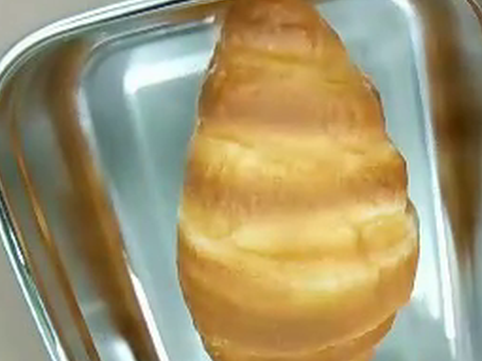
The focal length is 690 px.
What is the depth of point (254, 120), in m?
0.166
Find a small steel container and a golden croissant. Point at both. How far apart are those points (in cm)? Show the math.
Small steel container: at (2, 110), depth ≈ 14.5 cm
Golden croissant: at (295, 233), depth ≈ 16.8 cm
Difference across the image ≈ 7.2 cm
Depth difference = 16.8 − 14.5 = 2.3 cm
Straight-line distance = √(difference across the image² + depth difference²) = √(7.2² + 2.3²) = 7.6 cm
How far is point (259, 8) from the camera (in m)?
0.165
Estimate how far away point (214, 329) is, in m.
0.180
